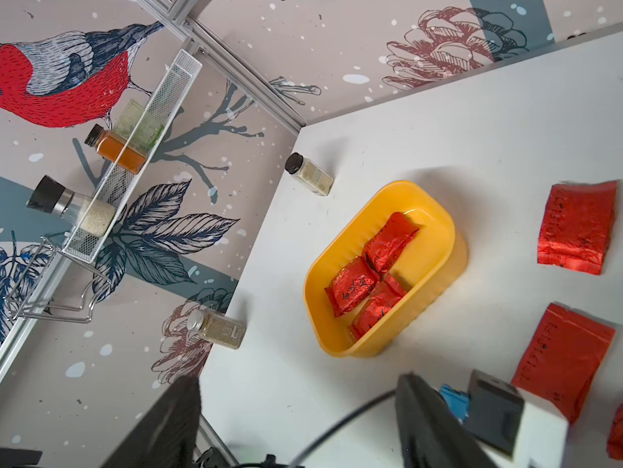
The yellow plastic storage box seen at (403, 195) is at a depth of 52 cm.
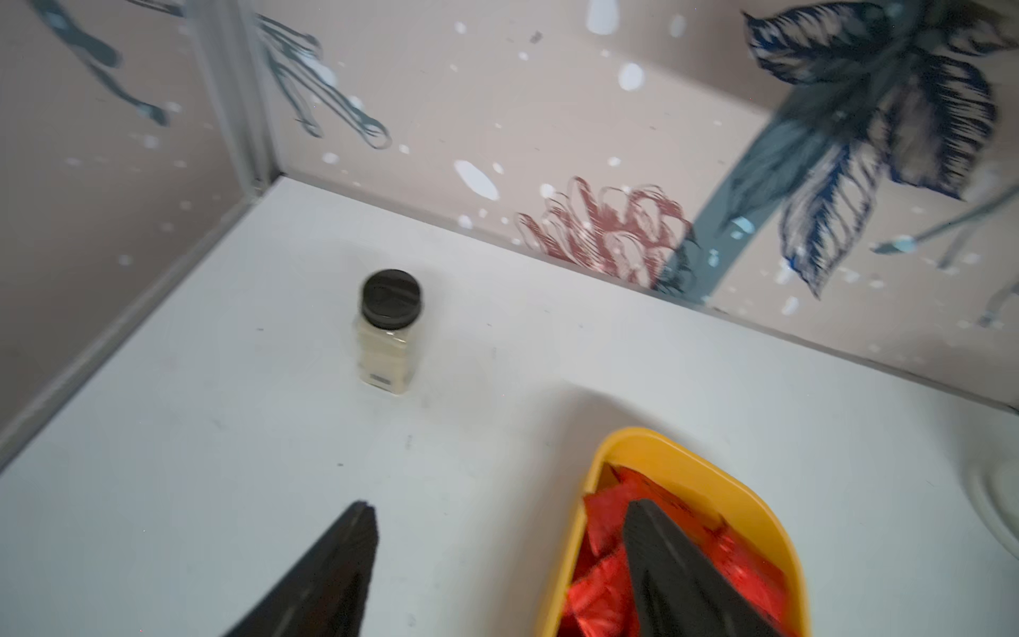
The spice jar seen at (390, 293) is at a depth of 25 cm.
